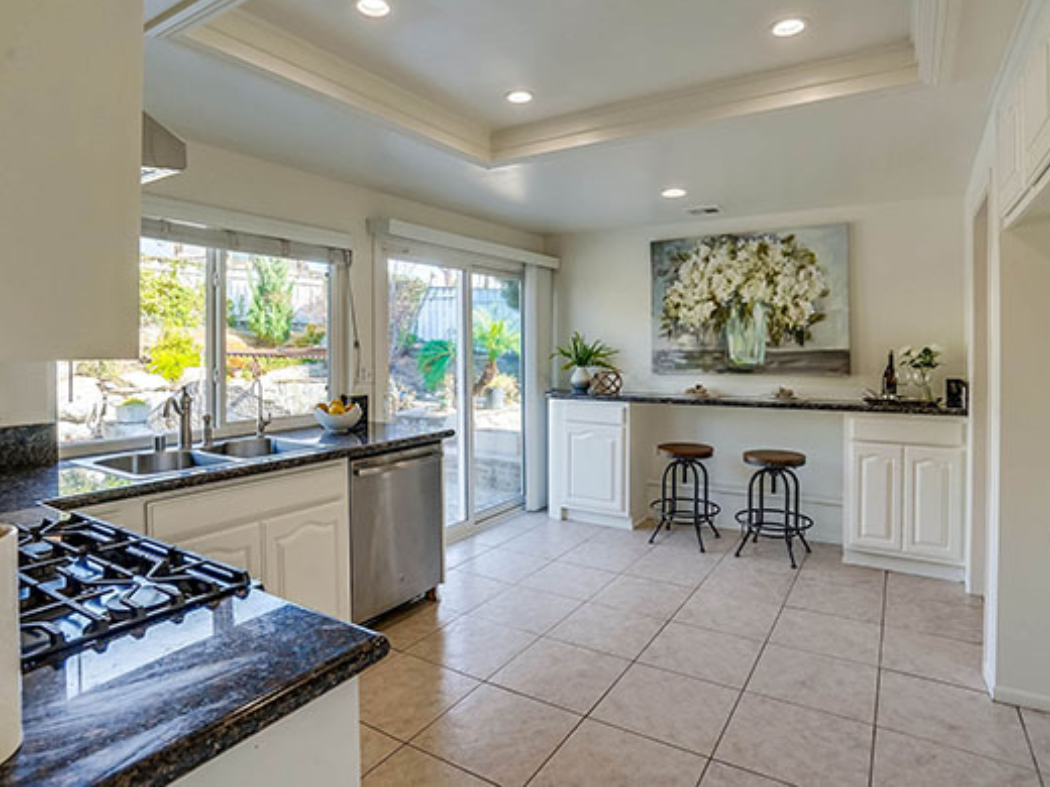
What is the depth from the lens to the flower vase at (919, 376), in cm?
388.1
